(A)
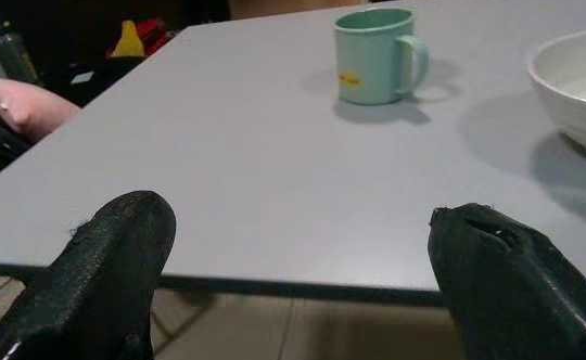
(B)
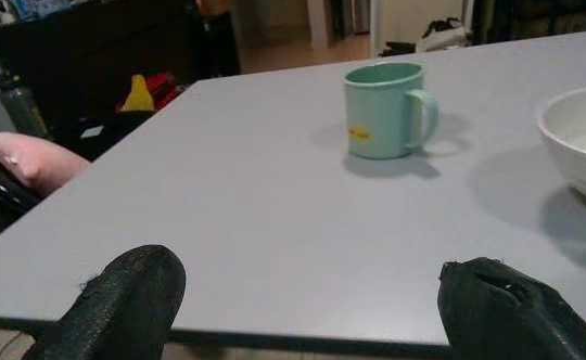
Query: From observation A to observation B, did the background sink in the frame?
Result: yes
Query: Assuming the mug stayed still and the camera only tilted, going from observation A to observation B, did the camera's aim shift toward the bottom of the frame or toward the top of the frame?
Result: toward the top of the frame
